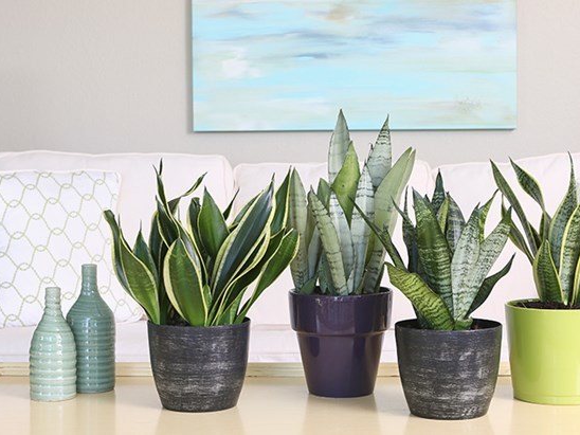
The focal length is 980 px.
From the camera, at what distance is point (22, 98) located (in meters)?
3.44

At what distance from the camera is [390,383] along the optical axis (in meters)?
1.48

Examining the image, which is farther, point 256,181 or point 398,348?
point 256,181

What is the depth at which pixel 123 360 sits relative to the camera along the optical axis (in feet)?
7.74

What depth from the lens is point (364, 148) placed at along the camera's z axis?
11.0 ft

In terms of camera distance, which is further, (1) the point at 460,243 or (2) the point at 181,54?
(2) the point at 181,54

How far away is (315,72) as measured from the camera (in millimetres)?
3341

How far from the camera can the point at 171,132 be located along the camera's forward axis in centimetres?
342

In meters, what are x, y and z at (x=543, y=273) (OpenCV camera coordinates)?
(0.34, 0.08, 1.30)

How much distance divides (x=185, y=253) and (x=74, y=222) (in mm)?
1604

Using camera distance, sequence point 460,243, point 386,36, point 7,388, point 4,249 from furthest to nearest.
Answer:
point 386,36, point 4,249, point 7,388, point 460,243

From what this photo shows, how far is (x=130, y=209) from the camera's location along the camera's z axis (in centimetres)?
291

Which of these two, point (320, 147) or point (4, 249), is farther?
point (320, 147)

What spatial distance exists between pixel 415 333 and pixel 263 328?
4.65 ft

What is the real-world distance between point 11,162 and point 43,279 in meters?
0.48

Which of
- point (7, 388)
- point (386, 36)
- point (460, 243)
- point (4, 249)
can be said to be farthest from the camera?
point (386, 36)

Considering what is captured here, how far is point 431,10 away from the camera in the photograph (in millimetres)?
3307

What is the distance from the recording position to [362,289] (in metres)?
1.37

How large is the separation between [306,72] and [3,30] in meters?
1.07

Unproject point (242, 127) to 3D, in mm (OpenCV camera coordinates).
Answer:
(-162, -310, 3379)

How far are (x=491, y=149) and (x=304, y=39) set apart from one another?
75cm

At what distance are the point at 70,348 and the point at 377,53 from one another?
2154 millimetres

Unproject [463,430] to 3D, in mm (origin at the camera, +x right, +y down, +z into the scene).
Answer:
(212, 260, 1190)
